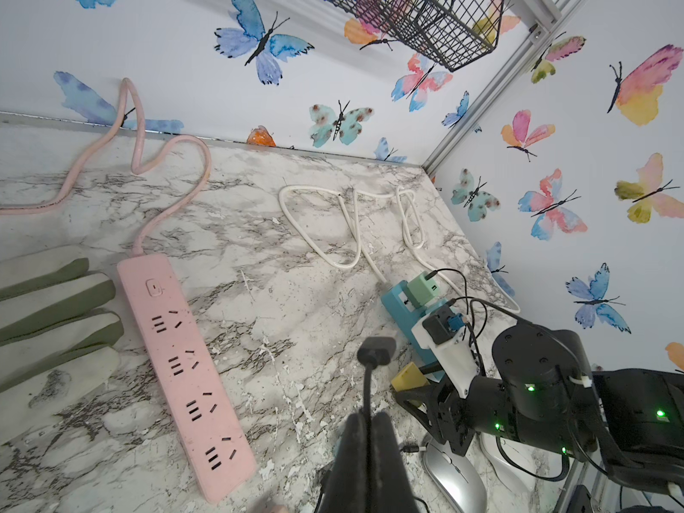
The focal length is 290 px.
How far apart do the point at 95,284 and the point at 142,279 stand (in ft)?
0.13

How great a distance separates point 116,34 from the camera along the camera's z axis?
0.35 meters

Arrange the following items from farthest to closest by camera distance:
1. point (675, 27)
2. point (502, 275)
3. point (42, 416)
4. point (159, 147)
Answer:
point (502, 275)
point (675, 27)
point (159, 147)
point (42, 416)

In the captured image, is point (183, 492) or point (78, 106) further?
point (78, 106)

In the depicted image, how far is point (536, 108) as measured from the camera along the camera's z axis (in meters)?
0.66

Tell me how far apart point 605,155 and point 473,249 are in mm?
321

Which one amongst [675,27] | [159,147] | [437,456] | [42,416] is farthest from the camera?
[675,27]

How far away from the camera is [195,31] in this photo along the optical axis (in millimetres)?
381

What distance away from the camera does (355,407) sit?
14.41 inches

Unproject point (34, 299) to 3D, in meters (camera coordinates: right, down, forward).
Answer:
(-0.267, 0.036, 0.270)

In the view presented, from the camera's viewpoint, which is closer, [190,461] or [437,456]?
[190,461]

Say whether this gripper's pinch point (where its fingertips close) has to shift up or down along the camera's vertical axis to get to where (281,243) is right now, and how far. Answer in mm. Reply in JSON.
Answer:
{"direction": "up", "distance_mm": 70}

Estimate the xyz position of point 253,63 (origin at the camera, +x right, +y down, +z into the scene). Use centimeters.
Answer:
(-12.9, -26.8, 44.2)

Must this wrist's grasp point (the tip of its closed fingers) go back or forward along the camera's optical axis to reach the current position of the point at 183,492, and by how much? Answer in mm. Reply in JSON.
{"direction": "forward", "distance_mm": 161}

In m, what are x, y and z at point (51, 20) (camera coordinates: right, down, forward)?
(-0.300, -0.229, 0.325)

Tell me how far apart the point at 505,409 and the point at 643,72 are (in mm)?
669

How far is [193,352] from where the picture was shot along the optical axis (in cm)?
29.0

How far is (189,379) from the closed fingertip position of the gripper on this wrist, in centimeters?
24.0

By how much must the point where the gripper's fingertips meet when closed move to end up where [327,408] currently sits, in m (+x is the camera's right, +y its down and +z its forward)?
(-0.023, 0.121, 0.254)

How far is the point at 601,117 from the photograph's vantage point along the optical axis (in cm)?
56.7

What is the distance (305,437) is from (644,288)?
702 mm

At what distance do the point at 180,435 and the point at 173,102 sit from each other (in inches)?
16.14

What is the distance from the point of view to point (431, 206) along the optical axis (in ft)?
2.42

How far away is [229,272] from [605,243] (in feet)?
2.42

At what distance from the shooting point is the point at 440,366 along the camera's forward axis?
1.204 ft

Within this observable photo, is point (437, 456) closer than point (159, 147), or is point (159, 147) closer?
point (437, 456)

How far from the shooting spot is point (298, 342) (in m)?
0.37
